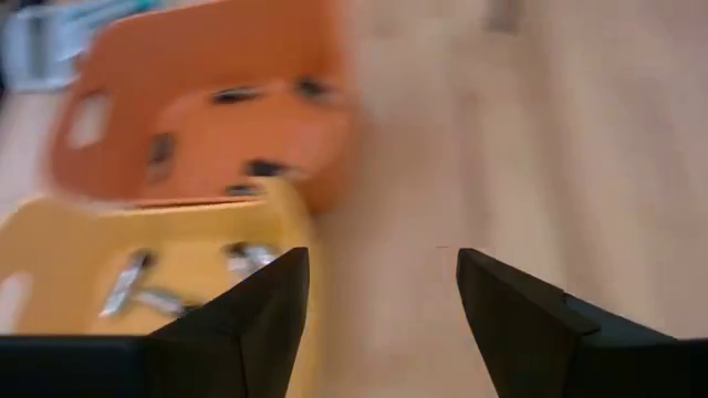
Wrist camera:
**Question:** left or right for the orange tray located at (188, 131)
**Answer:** Left.

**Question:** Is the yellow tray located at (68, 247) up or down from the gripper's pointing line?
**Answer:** Down.

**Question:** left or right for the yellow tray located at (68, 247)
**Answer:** Left.

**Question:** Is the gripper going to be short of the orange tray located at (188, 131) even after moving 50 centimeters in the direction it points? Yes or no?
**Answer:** No.

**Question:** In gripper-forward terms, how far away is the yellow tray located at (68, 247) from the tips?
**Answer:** Approx. 11.9 centimeters.

